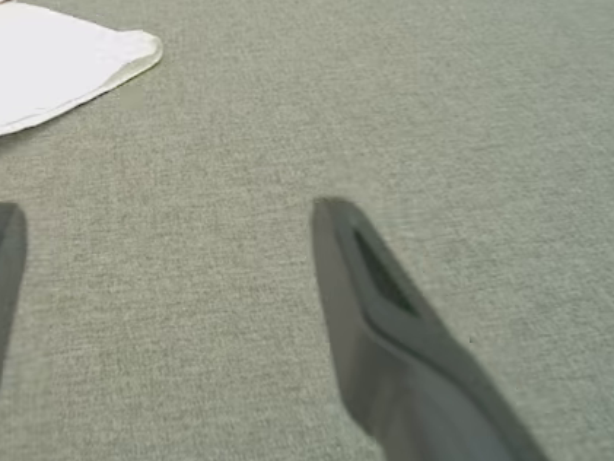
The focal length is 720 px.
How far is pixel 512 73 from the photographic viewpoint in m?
0.332

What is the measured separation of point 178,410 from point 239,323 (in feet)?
0.112

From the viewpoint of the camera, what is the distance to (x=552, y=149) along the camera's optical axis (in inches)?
11.58

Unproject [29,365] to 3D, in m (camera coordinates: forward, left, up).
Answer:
(0.202, 0.080, -0.040)

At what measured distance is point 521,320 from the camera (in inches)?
9.15

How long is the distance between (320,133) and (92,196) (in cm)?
9.4

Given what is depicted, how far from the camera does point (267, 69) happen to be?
324mm

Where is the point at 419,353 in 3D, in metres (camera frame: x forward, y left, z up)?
(0.087, -0.012, -0.014)

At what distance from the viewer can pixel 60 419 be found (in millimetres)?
192

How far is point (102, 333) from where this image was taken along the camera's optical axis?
0.213 m

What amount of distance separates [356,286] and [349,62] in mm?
251

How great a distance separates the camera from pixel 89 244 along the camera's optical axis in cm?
23.6

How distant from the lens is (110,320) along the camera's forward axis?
0.216m

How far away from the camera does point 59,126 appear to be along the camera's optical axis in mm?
282

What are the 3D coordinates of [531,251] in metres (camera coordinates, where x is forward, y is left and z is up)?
(0.253, -0.070, -0.006)

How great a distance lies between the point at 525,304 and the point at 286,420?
8.3 cm

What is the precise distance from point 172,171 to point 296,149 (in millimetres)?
49
